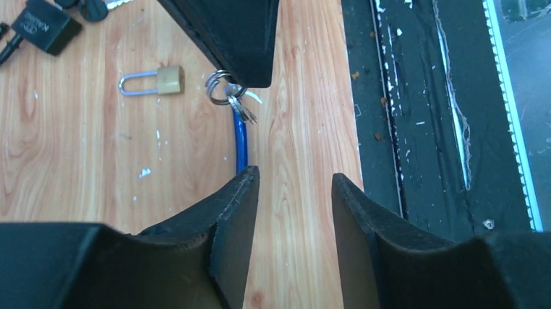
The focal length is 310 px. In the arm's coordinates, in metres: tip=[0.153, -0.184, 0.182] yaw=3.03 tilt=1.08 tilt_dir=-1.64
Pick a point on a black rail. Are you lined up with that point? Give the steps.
Black rail: at (418, 107)
Where the gripper would land, going straight down: (309, 192)
Gap right in the picture ≈ 0.115 m
Gap up in the picture ≈ 0.090 m
Picture right, in the arm's axes = (cos(yaw), sin(yaw)) = (cos(3.03), sin(3.03)) = (-0.994, 0.111)
Picture up, in the arm's axes = (-sin(yaw), cos(yaw)) = (-0.111, -0.994)
Move = gap right × picture right + gap up × picture up = 0.115 × (-0.994, 0.111) + 0.090 × (-0.111, -0.994) = (-0.124, -0.077) m
Goal = tip + move = (0.153, -0.184) + (-0.124, -0.077) = (0.029, -0.261) m
Length of the move = √((-0.124)² + (-0.077)²) = 0.146 m
Lined up (within 0.02 m)? 0.146 ≥ 0.02, so no
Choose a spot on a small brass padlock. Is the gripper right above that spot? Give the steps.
Small brass padlock: at (159, 80)
Where the gripper would land, going straight down: (309, 192)
Gap right in the picture ≈ -0.160 m
Gap up in the picture ≈ 0.115 m
Picture right, in the arm's axes = (cos(yaw), sin(yaw)) = (cos(3.03), sin(3.03)) = (-0.994, 0.111)
Picture up, in the arm's axes = (-sin(yaw), cos(yaw)) = (-0.111, -0.994)
Move = gap right × picture right + gap up × picture up = -0.160 × (-0.994, 0.111) + 0.115 × (-0.111, -0.994) = (0.146, -0.132) m
Goal = tip + move = (0.153, -0.184) + (0.146, -0.132) = (0.299, -0.316) m
Length of the move = √(0.146² + (-0.132)²) = 0.197 m
Lined up (within 0.02 m)? 0.197 ≥ 0.02, so no
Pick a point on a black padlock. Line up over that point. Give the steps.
Black padlock: at (38, 26)
Where the gripper would land, going straight down: (309, 192)
Gap right in the picture ≈ -0.292 m
Gap up in the picture ≈ 0.171 m
Picture right, in the arm's axes = (cos(yaw), sin(yaw)) = (cos(3.03), sin(3.03)) = (-0.994, 0.111)
Picture up, in the arm's axes = (-sin(yaw), cos(yaw)) = (-0.111, -0.994)
Move = gap right × picture right + gap up × picture up = -0.292 × (-0.994, 0.111) + 0.171 × (-0.111, -0.994) = (0.271, -0.202) m
Goal = tip + move = (0.153, -0.184) + (0.271, -0.202) = (0.424, -0.386) m
Length of the move = √(0.271² + (-0.202)²) = 0.338 m
Lined up to begin with (within 0.02 m)? 0.338 ≥ 0.02, so no
